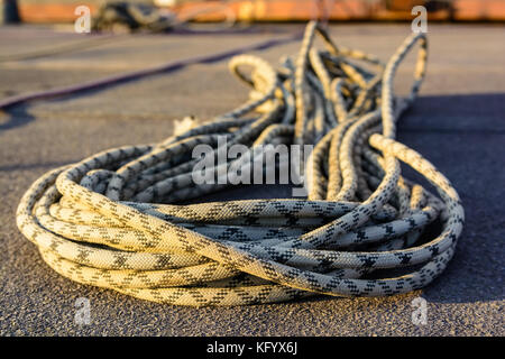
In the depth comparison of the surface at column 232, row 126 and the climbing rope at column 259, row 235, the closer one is the climbing rope at column 259, row 235.
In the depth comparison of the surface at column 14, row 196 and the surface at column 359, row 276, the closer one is the surface at column 359, row 276.
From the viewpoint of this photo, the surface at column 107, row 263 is 50 centimeters away.
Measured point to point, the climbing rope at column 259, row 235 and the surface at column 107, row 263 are 9 centimeters apart.
